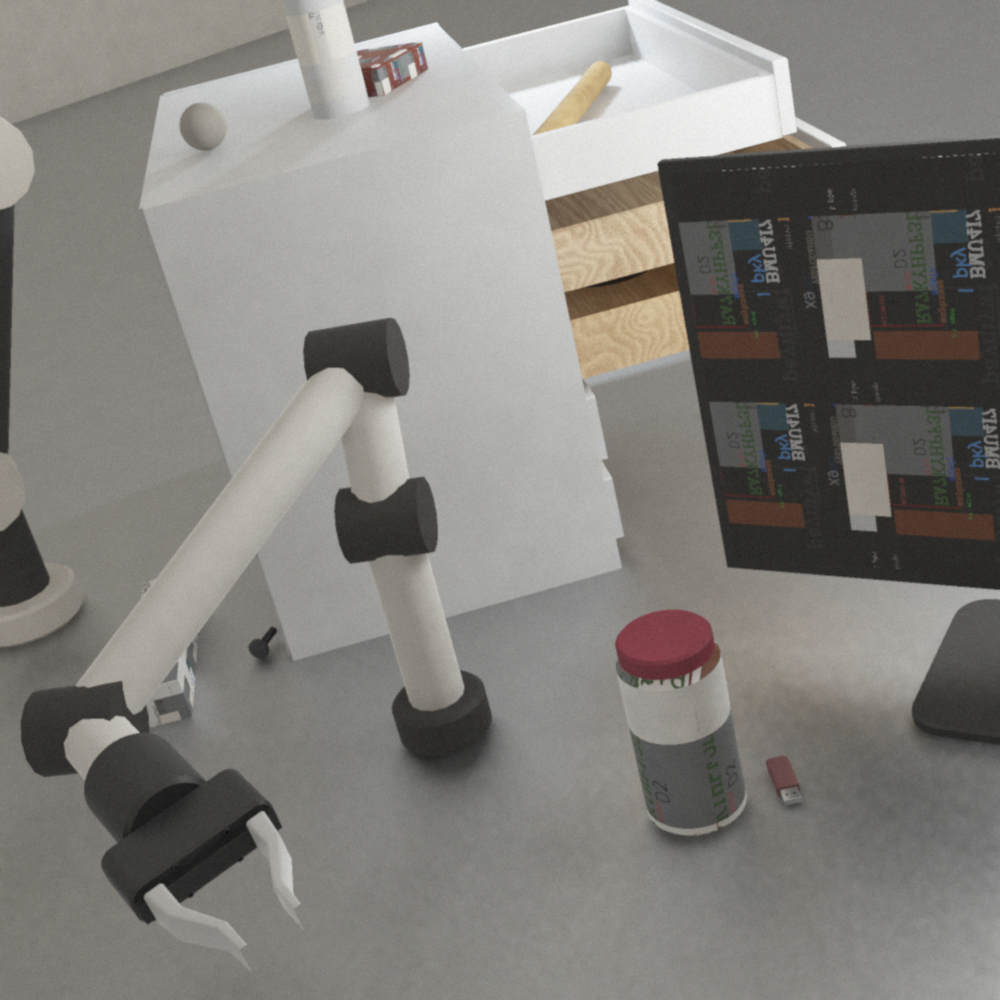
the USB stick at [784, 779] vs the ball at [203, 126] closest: The USB stick
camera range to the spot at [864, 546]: 4 ft
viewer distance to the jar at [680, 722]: 3 ft
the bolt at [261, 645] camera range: 4 ft
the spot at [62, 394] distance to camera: 7 ft
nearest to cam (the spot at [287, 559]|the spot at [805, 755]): The spot at [805, 755]
